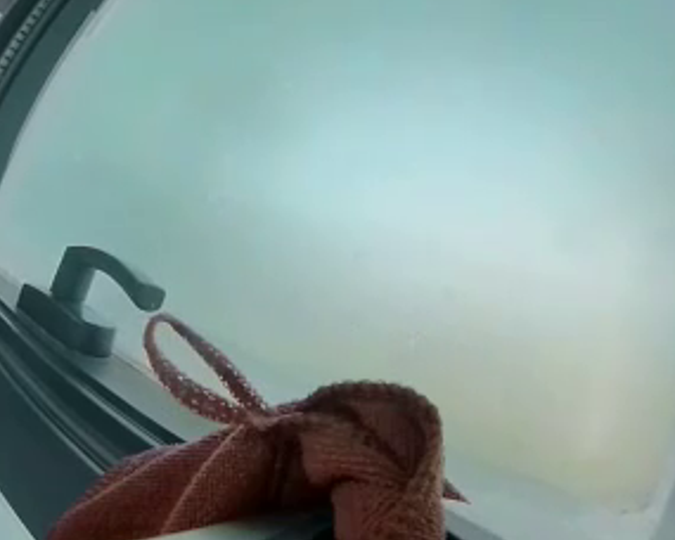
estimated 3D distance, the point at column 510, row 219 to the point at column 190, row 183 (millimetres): 210
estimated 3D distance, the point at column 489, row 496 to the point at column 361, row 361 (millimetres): 88
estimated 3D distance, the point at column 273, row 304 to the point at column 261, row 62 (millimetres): 194
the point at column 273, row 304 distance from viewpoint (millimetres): 198
